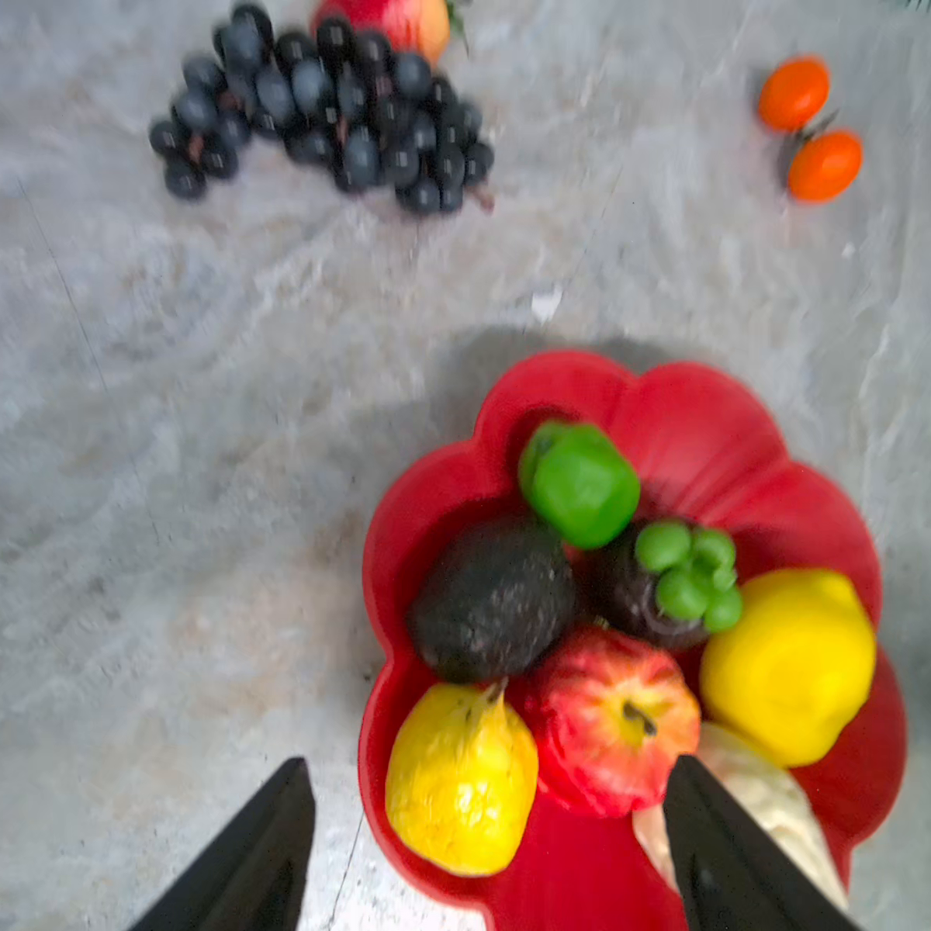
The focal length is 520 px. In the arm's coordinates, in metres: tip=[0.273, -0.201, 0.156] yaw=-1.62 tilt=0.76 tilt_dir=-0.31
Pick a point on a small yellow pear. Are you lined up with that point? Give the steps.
Small yellow pear: pixel (459, 782)
Where the gripper would land, going straight down: (418, 707)
Error right in the image ~ 0.011 m
Error up in the image ~ -0.017 m
Image right, in the arm's axes = (cos(yaw), sin(yaw)) = (cos(-1.62), sin(-1.62)) = (-0.049, -0.999)
Image up, in the arm's axes = (-sin(yaw), cos(yaw)) = (0.999, -0.049)
Move = error right * image right + error up * image up = 0.011 * (-0.049, -0.999) + (-0.017) * (0.999, -0.049) = (-0.018, -0.010) m
Goal = tip + move = (0.273, -0.201) + (-0.018, -0.010) = (0.255, -0.211) m
Length of the move = sqrt((-0.018)**2 + (-0.010)**2) = 0.021 m
Lined up (within 0.02 m)? 0.021 >= 0.02, so no
